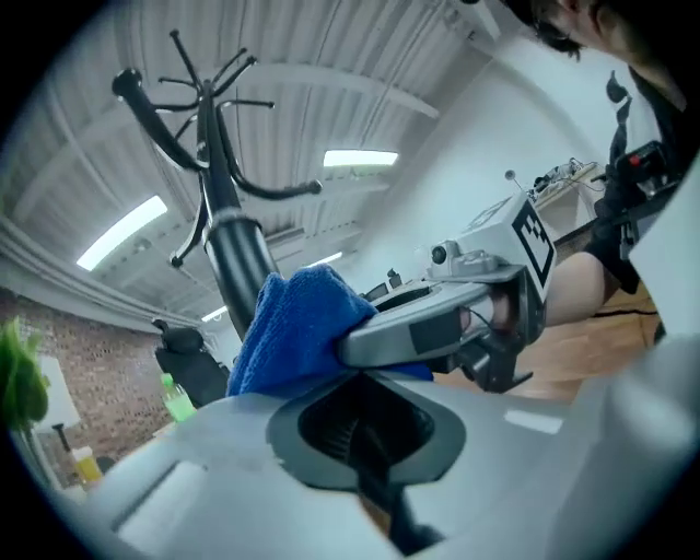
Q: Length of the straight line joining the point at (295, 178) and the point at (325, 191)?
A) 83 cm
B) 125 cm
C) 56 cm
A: C
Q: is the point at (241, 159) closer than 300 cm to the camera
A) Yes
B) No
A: A
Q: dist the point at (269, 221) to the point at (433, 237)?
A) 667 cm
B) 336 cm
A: B
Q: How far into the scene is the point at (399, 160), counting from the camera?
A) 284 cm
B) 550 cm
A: A
